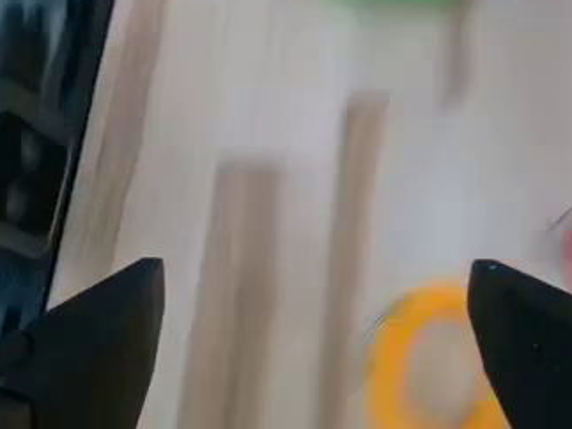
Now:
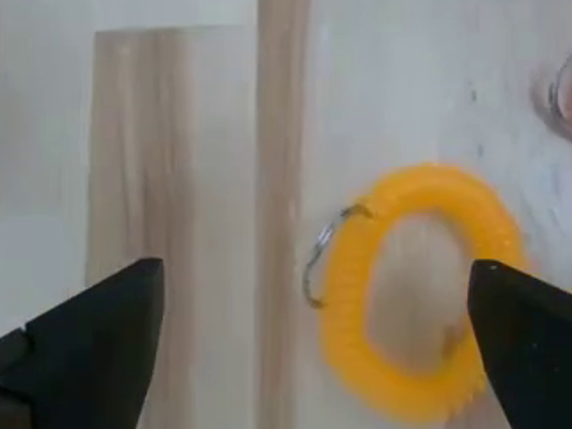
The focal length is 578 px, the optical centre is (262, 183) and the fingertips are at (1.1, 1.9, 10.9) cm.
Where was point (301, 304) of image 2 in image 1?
[351, 383]
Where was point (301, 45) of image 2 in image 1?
[368, 183]
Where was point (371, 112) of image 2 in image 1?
[416, 239]
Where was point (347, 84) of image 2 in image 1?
[400, 216]
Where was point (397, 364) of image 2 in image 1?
out of view
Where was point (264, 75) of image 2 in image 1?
[339, 203]
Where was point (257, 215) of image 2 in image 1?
[324, 311]
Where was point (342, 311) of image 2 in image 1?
[383, 388]
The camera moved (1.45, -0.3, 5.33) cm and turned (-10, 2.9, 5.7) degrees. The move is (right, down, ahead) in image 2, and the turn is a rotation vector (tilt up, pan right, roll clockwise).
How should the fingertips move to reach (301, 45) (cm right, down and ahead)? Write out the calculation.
In image 1: (368, 183)
Lens distortion: small
Corrected for the turn = (368, 183) rotated by (10, -2.9, -5.7) degrees = (334, 72)
Parallax in x = 334 - 301 = 33 px
Pixels from centre = 334 - 262 = 72 px
Depth = (focal length * move right - pixels from centre * move ahead) / parallax = (578 * 1.45 - 72 * 5.33) / 33 = (838.1 - 383.76) / 33 = 454.34 / 33 = 13.8 cm
Right of the camera = (x - centre x) * depth / focal length = (301 - 262) * 13.8 / 578 = 0.9 cm
Down from the camera = (y - centre y) * depth / focal length = (45 - 183) * 13.8 / 578 = -3.3 cm
From the fingertips = (right, down, depth) - fingertips = (0.9, -3.3, 13.8) - (1.1, 1.9, 10.9) = (-0.2, -5.2, 2.9) cm
Would the fingertips close on that exact spot? no
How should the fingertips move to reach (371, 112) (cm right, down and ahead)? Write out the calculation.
In image 1: (416, 239)
Lens distortion: small
Corrected for the turn = (416, 239) rotated by (10, -2.9, -5.7) degrees = (385, 124)
Parallax in x = 385 - 371 = 14 px
Pixels from centre = 385 - 262 = 123 px
Depth = (focal length * move right - pixels from centre * move ahead) / parallax = (578 * 1.45 - 123 * 5.33) / 14 = (838.1 - 655.59) / 14 = 182.51 / 14 = 13.0 cm
Right of the camera = (x - centre x) * depth / focal length = (371 - 262) * 13.0 / 578 = 2.5 cm
Down from the camera = (y - centre y) * depth / focal length = (112 - 183) * 13.0 / 578 = -1.6 cm
From the fingertips = (right, down, depth) - fingertips = (2.5, -1.6, 13.0) - (1.1, 1.9, 10.9) = (1.4, -3.5, 2.1) cm
Would the fingertips close on that exact spot? no
